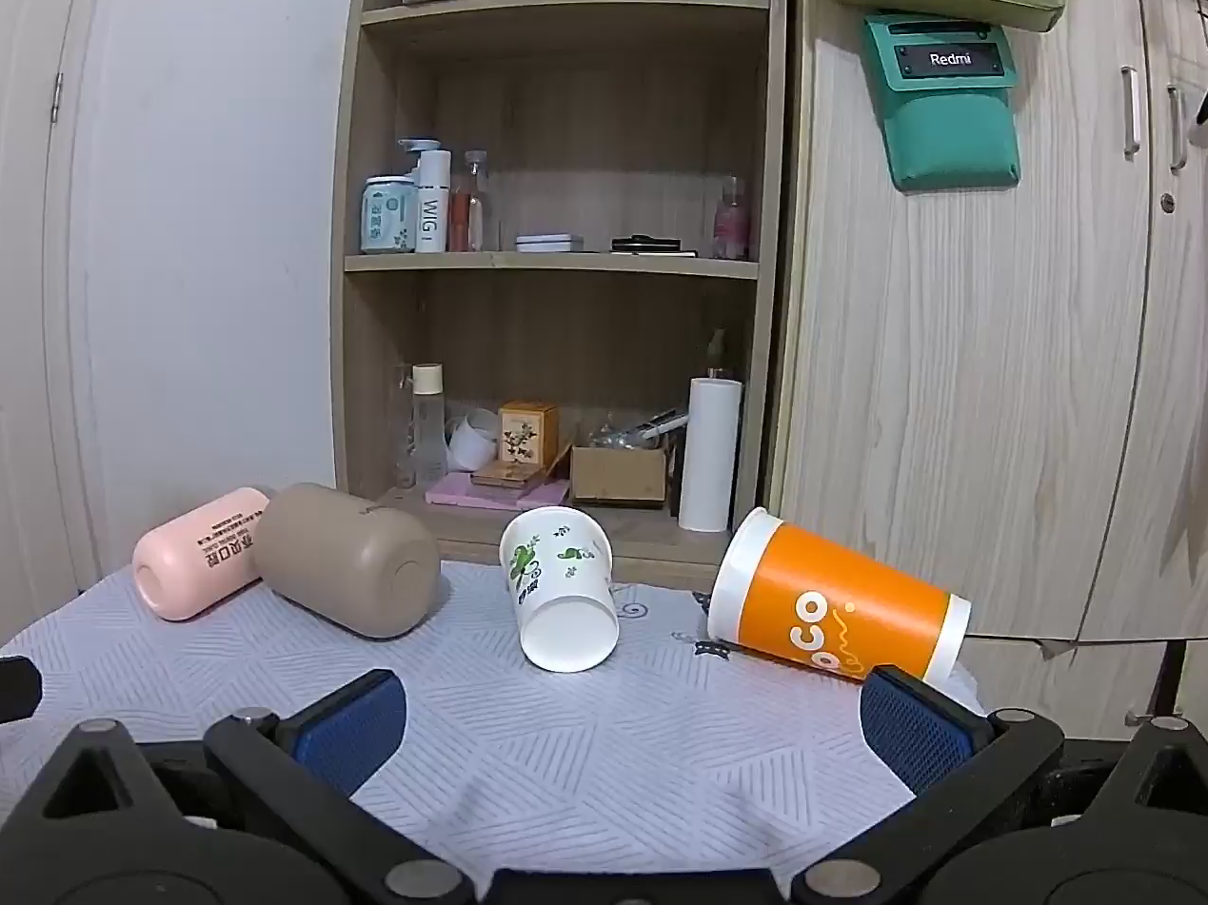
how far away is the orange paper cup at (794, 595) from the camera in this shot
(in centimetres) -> Somewhere near 36.7cm.
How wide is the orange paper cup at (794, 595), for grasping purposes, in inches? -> My estimate is 2.6in.
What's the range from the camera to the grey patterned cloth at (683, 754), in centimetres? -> The grey patterned cloth at (683, 754) sits about 31.7cm away.
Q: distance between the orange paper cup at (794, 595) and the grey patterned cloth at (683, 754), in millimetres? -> Just about 105mm.
